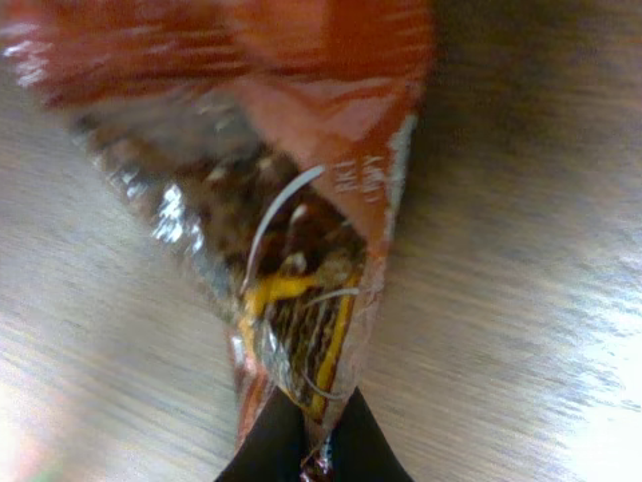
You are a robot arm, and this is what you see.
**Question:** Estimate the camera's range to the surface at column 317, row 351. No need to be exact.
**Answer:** About 7 centimetres.

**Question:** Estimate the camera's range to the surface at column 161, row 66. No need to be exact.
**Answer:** About 8 centimetres.

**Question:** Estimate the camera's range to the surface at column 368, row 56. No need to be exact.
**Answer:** About 7 centimetres.

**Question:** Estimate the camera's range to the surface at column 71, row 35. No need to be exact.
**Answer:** About 9 centimetres.

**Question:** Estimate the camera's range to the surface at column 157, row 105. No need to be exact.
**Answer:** About 8 centimetres.

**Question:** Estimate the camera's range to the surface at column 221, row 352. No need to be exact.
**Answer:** About 12 centimetres.

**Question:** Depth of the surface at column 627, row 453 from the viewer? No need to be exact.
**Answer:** About 8 centimetres.

